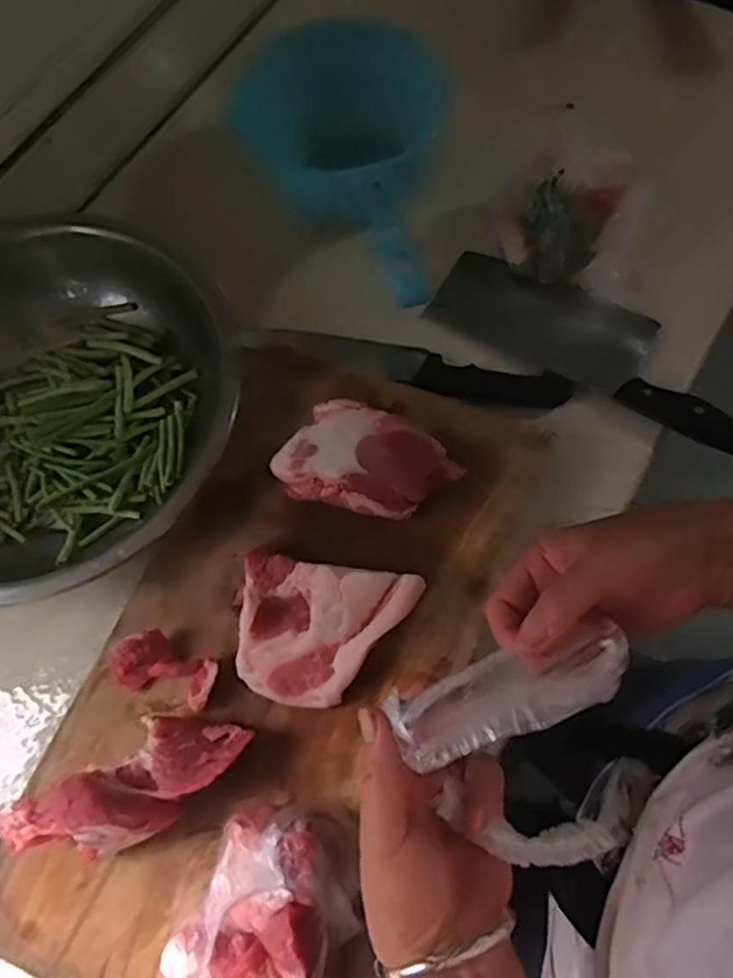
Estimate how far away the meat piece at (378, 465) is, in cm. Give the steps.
Edges: (287, 440), (458, 479)
Real span parallel to the image plane ~ 12.4 cm
Span in pixels = sqrt((458 - 287)**2 + (479 - 440)**2) = 175 px
Focal length ~ 660 px
Depth = focal length * real span / span in pixels = 660 * 12.4 / 175 = 46.8 cm
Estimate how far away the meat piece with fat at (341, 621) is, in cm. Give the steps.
Edges: (241, 593), (423, 593)
Real span parallel to the image plane ~ 12.0 cm
Span in pixels = 423 - 241 = 182 px
Depth = focal length * real span / span in pixels = 660 * 12.0 / 182 = 43.5 cm
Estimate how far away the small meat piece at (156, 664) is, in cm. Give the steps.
Edges: (111, 649), (212, 689)
Real span parallel to the image plane ~ 7.2 cm
Span in pixels = sqrt((212 - 111)**2 + (689 - 649)**2) = 109 px
Depth = focal length * real span / span in pixels = 660 * 7.2 / 109 = 43.6 cm
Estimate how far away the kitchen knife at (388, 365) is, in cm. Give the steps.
Edges: (242, 338), (571, 398)
Real span parallel to the image plane ~ 28.7 cm
Span in pixels = sqrt((571 - 242)**2 + (398 - 338)**2) = 334 px
Depth = focal length * real span / span in pixels = 660 * 28.7 / 334 = 56.7 cm
